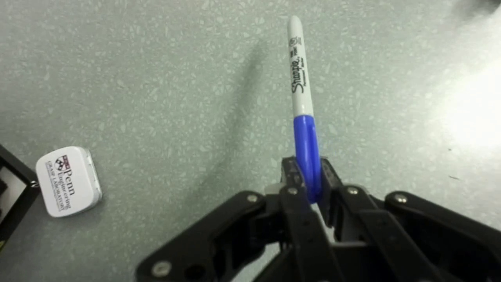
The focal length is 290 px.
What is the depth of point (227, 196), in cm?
25.4
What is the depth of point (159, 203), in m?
0.262
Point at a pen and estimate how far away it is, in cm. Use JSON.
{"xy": [305, 132], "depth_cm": 16.4}
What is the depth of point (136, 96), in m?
0.267
